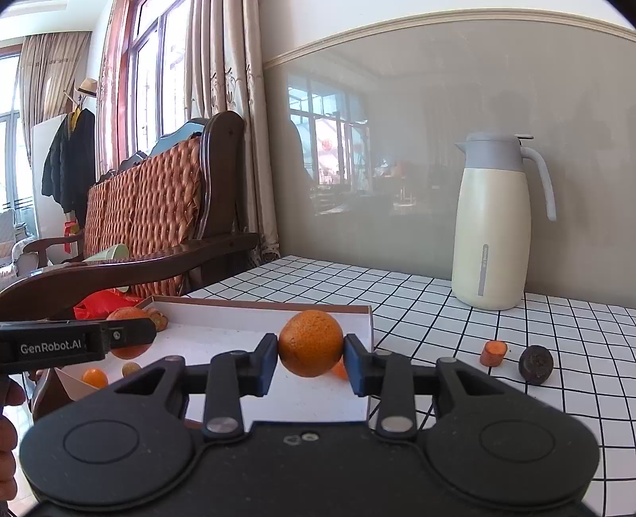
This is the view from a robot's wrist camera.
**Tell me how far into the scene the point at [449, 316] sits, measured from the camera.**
0.397 metres

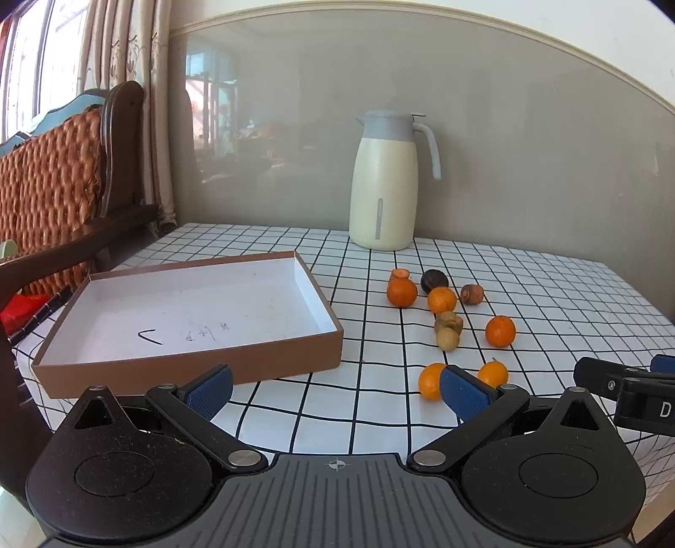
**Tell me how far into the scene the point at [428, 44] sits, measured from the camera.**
0.513 metres

